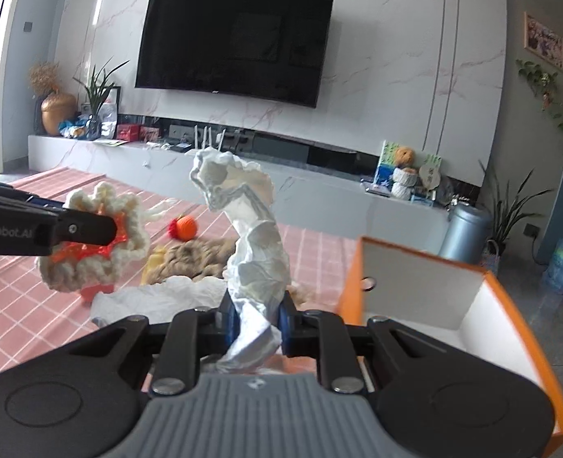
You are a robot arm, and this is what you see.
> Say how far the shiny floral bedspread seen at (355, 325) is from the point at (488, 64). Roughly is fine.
I can't find the shiny floral bedspread in this picture.
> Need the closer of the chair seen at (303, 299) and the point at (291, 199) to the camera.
There isn't a chair in this view.
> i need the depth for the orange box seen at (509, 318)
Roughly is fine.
The image puts the orange box seen at (509, 318) at a depth of 0.3m.
